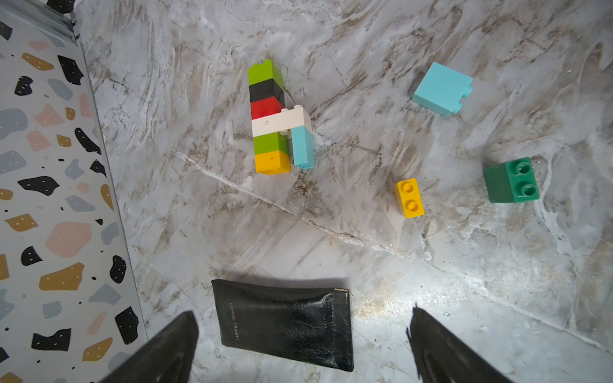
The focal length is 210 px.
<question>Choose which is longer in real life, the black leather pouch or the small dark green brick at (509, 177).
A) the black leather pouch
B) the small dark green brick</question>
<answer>A</answer>
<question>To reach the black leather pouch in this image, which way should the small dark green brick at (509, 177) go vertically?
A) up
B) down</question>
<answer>B</answer>
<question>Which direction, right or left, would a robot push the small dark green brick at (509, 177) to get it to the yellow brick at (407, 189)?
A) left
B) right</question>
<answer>A</answer>
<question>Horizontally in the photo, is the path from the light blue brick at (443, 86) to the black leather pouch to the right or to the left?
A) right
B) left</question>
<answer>B</answer>
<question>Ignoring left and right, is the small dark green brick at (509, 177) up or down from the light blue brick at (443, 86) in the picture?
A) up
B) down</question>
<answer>B</answer>
